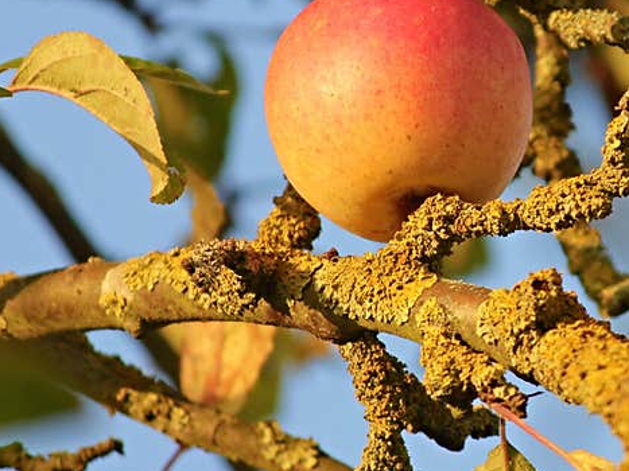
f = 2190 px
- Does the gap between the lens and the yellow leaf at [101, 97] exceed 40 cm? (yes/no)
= yes
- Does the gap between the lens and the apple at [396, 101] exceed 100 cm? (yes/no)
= no
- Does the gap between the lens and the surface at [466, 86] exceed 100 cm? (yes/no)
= no
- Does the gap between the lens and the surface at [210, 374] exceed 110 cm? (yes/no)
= no
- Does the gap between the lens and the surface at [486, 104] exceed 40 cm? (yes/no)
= yes
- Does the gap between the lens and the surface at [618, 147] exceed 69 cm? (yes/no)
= no
